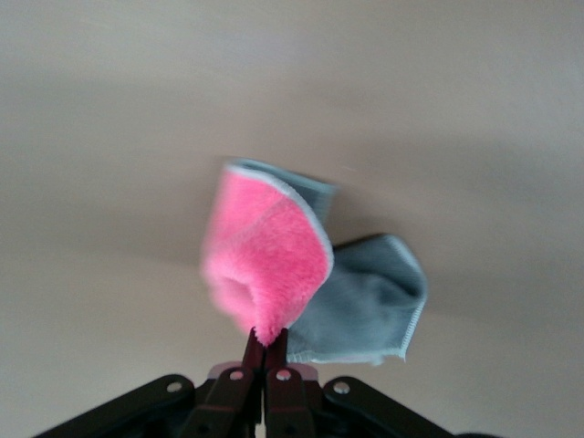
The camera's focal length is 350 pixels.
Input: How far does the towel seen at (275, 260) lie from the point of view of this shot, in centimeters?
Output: 17.2 centimeters
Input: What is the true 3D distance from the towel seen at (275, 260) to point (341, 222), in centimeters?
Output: 9.7 centimeters
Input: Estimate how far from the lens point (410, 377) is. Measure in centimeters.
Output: 29.8 centimeters
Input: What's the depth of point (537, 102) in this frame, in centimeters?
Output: 21.8 centimeters
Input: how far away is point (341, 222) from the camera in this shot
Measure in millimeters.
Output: 257 millimeters
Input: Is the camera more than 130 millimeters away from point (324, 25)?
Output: yes
